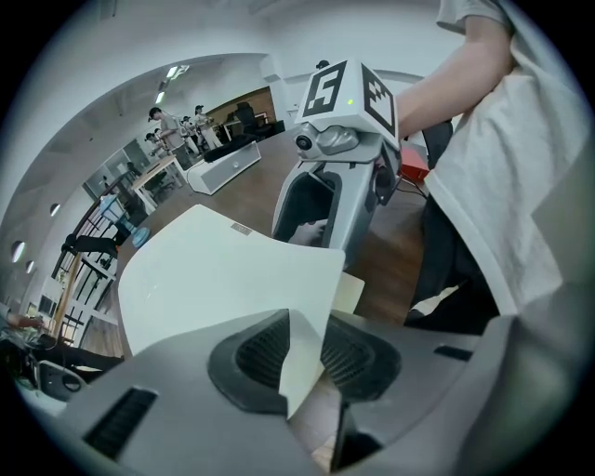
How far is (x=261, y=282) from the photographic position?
131mm

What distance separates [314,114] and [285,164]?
358 millimetres

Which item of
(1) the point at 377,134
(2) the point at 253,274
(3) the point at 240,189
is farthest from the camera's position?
(3) the point at 240,189

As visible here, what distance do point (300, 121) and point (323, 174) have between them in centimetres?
6.0

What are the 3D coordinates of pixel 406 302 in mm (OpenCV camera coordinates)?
(141, 84, 149)

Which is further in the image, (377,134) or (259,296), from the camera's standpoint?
(259,296)

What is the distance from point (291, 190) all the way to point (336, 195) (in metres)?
0.07

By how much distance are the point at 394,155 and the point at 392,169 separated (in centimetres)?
1.5

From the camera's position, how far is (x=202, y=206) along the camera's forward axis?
23.5 centimetres

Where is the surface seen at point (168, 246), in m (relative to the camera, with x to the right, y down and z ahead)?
(-0.218, 0.013, 0.183)

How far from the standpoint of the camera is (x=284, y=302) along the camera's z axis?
0.390 ft

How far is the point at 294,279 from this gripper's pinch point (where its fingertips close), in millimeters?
26

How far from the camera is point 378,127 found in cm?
8.2

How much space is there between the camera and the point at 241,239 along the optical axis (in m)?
0.17

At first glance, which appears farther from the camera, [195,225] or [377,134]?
[195,225]

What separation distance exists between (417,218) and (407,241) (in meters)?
0.07

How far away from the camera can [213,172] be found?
1.161ft

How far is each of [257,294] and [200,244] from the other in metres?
0.12

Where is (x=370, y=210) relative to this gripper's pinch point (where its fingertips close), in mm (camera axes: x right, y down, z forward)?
(50, -77, -3)

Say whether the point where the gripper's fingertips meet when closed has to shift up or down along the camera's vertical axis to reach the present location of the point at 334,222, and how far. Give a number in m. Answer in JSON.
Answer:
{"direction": "up", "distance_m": 0.066}

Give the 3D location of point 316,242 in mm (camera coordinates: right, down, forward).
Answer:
(27, 6, 226)

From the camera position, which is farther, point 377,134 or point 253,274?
point 253,274

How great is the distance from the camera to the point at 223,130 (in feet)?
10.06

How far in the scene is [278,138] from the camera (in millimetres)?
656

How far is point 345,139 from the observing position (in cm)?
9.9

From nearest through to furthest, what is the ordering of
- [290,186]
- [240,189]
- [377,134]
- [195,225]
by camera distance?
1. [377,134]
2. [290,186]
3. [195,225]
4. [240,189]

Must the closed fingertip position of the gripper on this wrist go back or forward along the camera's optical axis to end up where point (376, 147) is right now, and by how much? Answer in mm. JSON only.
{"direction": "back", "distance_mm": 23}
